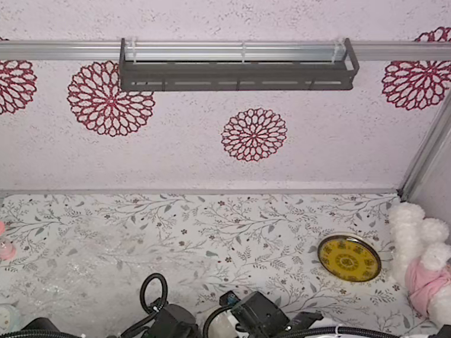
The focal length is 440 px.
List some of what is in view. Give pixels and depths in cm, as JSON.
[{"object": "small pink cup", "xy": [6, 250], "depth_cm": 108.3}, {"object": "white plush poodle pink shirt", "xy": [423, 253], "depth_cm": 93.8}]
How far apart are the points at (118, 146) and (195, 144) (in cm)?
20.5
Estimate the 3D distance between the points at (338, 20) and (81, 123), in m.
0.628
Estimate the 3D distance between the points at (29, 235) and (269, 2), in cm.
78.3
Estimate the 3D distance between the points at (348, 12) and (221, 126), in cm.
37.4
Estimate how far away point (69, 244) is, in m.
1.122
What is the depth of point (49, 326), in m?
0.535
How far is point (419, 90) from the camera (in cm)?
105.0
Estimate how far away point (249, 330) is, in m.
0.744
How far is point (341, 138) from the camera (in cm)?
115.3
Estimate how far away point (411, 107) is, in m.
1.082
